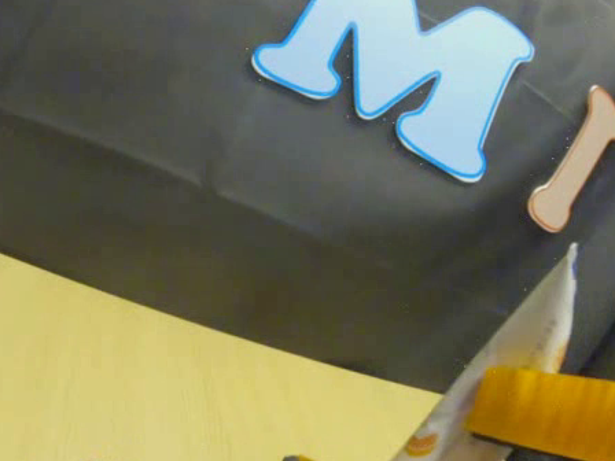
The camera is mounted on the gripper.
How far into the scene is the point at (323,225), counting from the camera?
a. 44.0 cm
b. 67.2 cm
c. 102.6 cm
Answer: b
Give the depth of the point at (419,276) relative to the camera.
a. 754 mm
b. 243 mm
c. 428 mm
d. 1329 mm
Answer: a
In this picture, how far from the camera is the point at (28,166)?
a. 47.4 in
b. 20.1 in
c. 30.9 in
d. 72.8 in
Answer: b
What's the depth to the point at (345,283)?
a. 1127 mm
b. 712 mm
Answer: b
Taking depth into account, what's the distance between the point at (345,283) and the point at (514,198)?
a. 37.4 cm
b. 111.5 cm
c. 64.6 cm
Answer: a
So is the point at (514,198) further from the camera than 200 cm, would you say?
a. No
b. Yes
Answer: a
